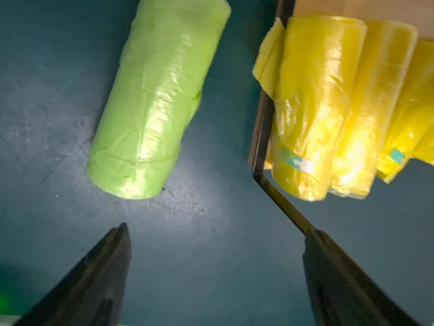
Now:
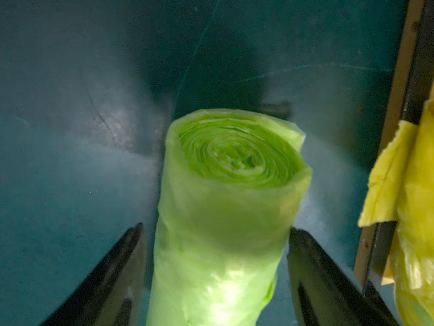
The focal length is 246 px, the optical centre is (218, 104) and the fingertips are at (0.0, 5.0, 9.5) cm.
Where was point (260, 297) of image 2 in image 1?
[193, 92]
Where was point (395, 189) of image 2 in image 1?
[274, 73]
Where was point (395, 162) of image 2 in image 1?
[275, 51]
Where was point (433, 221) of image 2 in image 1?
[290, 76]
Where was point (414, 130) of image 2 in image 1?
[284, 31]
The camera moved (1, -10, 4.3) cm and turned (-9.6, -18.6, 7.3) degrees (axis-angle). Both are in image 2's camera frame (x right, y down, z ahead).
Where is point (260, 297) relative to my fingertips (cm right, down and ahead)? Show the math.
Match in image 1: (193, 92)
Lens distortion: small
Without the rotation = (193, 92) rotated by (9.6, 18.6, -7.3) degrees = (270, 47)
Disparity in y = 47 - 297 = -250 px
Pixels from centre = 47 - 104 = -57 px
Depth = (focal length · move down - pixels from centre · move ahead) / disparity = (246 · (-10) - (-57) · 4.3) / (-250) = (-2460 - (-245.1)) / (-250) = -2214.9 / (-250) = 8.9 cm
Right of the camera ≈ 1.5 cm
Down from the camera ≈ 6.5 cm
From the fingertips = (right, down, depth) - fingertips = (1.5, 6.5, 8.9) - (0.0, 5.0, 9.5) = (1.5, 1.5, -0.6) cm
Between the fingers? maybe
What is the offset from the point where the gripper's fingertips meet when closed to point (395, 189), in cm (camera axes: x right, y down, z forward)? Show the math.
Match in image 1: (274, 73)
Lens distortion: small
Without the rotation = (274, 73) rotated by (9.6, 18.6, -7.3) degrees = (364, 8)
Disparity in y = 8 - 189 = -181 px
Pixels from centre = 8 - 104 = -96 px
Depth = (focal length · move down - pixels from centre · move ahead) / disparity = (246 · (-10) - (-96) · 4.3) / (-181) = (-2460 - (-412.8)) / (-181) = -2047.2 / (-181) = 11.3 cm
Right of the camera ≈ 8.1 cm
Down from the camera ≈ 3.7 cm
From the fingertips = (right, down, depth) - fingertips = (8.1, 3.7, 11.3) - (0.0, 5.0, 9.5) = (8.1, -1.3, 1.8) cm
Between the fingers? no
